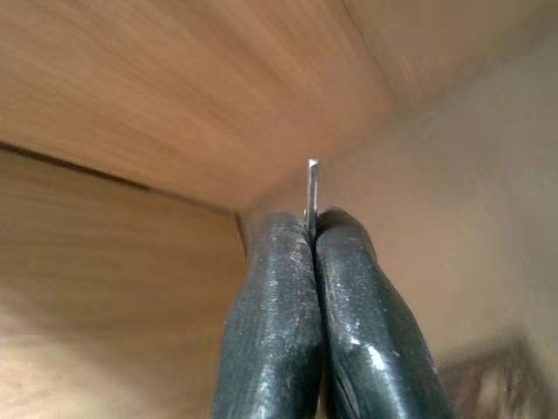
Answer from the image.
What depth does the camera see the point at (355, 305) at? Round it.
6 centimeters
What depth does the camera see the point at (321, 316) at? Round it.
6 centimeters
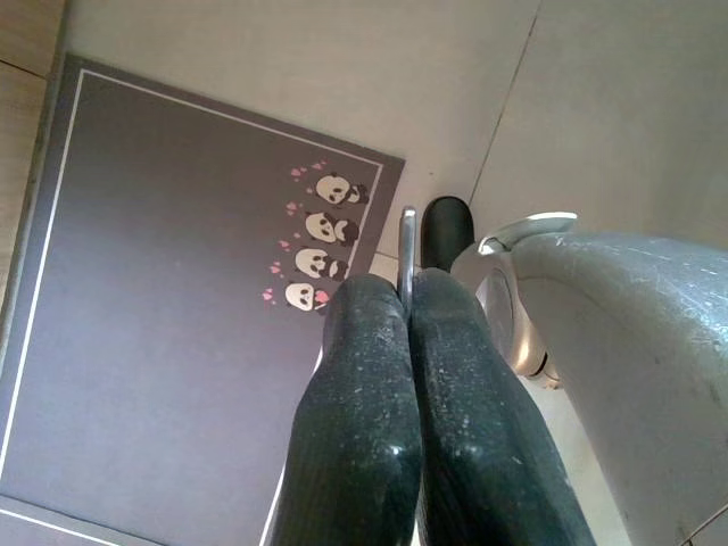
What depth does the camera see the grey panda mat at (172, 341) at? Round it.
67 centimeters
What depth does the camera see the point at (185, 290) at? Round it.
65 centimeters
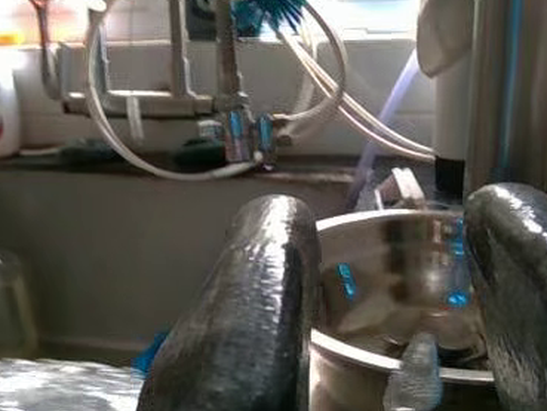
What depth does the camera see the point at (31, 389) at? Round it.
20 centimeters
What depth does the camera see the spoon at (415, 373) at? Round it.
16 centimeters
